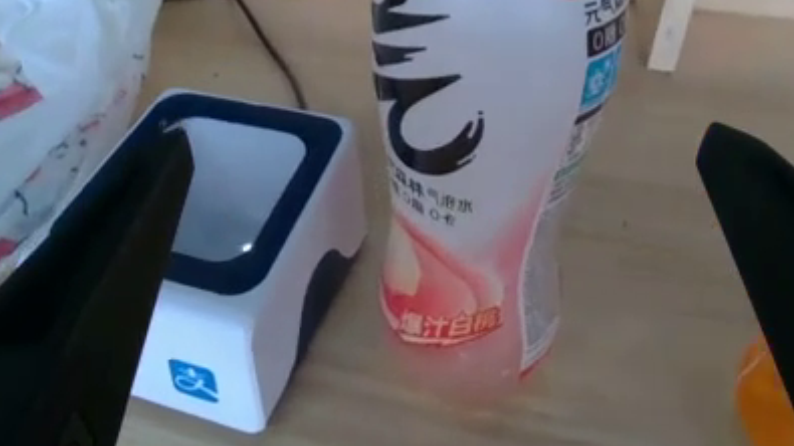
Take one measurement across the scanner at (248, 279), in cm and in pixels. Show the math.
True size ~ 13.3 cm
Edges: (246, 432), (251, 103)
Size in pixels = sqrt((251 - 246)**2 + (432 - 103)**2) = 329 px
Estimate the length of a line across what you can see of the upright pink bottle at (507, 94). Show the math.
True size ~ 6.0 cm
Edges: (376, 94), (612, 94)
Size in pixels = 612 - 376 = 236 px
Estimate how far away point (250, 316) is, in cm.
21.3
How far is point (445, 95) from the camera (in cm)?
15.6
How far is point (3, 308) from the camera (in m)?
0.078
